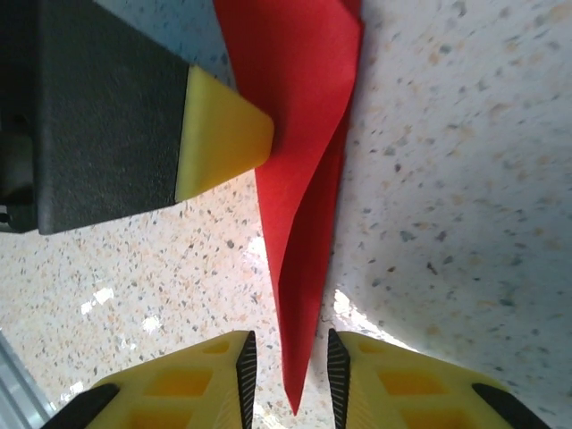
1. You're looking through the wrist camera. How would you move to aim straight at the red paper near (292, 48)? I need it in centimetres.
Right: 0.0 centimetres, up: 7.1 centimetres.
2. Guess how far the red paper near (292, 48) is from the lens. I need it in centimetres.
11.9 centimetres.
